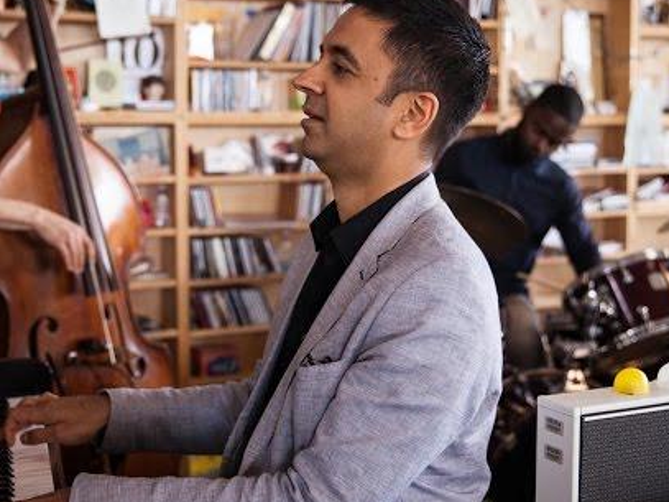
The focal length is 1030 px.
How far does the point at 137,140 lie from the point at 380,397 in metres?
3.55

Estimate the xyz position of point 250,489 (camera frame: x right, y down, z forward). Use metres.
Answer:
(-0.10, 0.28, 1.21)

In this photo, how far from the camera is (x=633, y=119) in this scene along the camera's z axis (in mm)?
5568

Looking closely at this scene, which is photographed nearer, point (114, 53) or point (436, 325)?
point (436, 325)

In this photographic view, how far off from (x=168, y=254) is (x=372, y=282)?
3.47 m

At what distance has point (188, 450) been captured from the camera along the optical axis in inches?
64.7

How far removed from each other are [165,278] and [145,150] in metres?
0.59

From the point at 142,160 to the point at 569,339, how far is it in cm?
203

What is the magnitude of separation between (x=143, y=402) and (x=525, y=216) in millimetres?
2595

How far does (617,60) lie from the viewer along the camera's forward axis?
18.4 ft

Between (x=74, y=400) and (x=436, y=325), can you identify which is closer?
(x=436, y=325)

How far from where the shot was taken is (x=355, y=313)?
1.28m

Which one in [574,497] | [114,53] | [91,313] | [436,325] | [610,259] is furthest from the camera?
[610,259]

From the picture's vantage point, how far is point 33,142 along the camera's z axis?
2.55m

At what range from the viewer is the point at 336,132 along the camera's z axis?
140cm

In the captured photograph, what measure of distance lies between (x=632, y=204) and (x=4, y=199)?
392cm

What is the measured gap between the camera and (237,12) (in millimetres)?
4755

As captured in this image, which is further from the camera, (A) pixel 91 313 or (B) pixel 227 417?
(A) pixel 91 313

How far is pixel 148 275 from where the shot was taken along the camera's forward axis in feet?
15.0

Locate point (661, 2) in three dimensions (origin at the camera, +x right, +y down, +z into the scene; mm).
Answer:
(1783, -1358, 5727)

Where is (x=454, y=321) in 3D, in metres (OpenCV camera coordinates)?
(0.14, 0.08, 1.24)

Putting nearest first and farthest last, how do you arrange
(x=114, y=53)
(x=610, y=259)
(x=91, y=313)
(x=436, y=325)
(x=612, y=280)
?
1. (x=436, y=325)
2. (x=91, y=313)
3. (x=612, y=280)
4. (x=114, y=53)
5. (x=610, y=259)

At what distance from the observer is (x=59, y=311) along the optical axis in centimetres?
245
